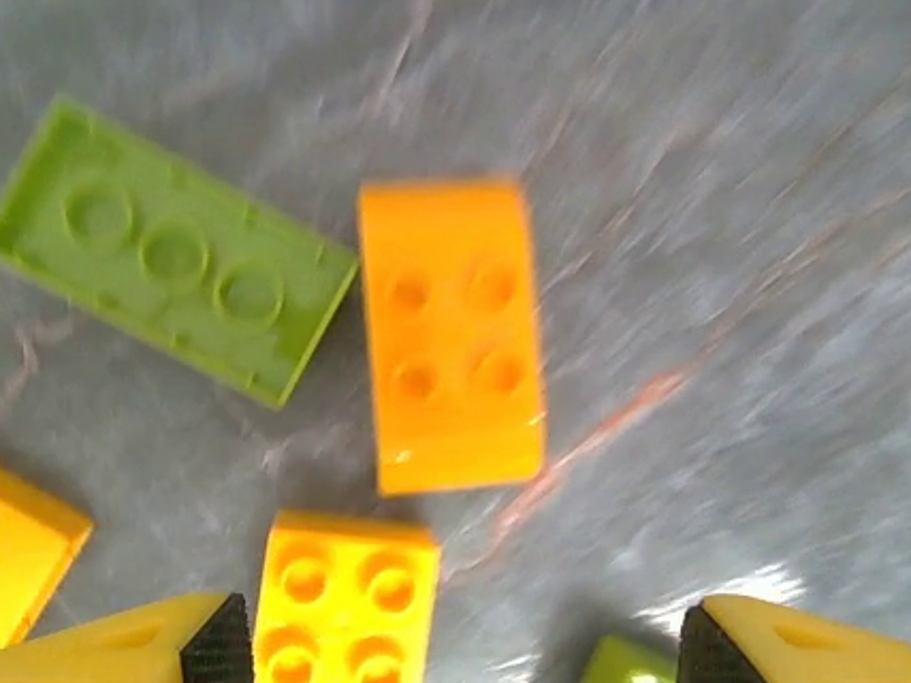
> If the photo were rotated 180 degrees, which side of the green brick at (107, 220) would the orange lego at (444, 246) be on, right or left?
left
> Moving leftward in the image from the orange lego at (444, 246), is the gripper heading away from or toward the green brick at (107, 220)?
toward
